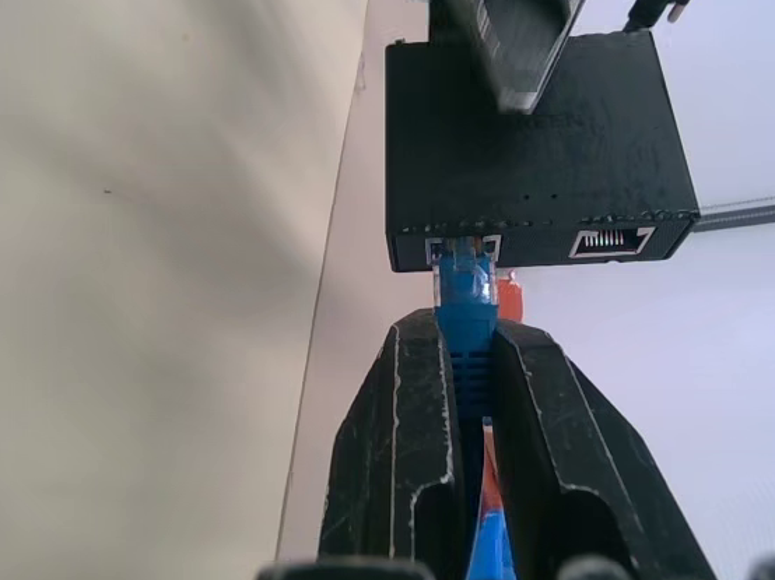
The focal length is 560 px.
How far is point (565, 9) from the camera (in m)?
0.101
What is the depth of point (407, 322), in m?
0.092
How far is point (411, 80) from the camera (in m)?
0.107
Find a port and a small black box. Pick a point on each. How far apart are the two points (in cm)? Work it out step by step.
Port: pixel (626, 242), depth ≈ 10.5 cm
Small black box: pixel (579, 180), depth ≈ 10.2 cm
Difference in the image plane ≈ 1.5 cm
Depth difference = 10.5 - 10.2 = 0.3 cm
Distance = √(difference in the image plane² + depth difference²) = √(1.5² + 0.3²) = 1.5 cm
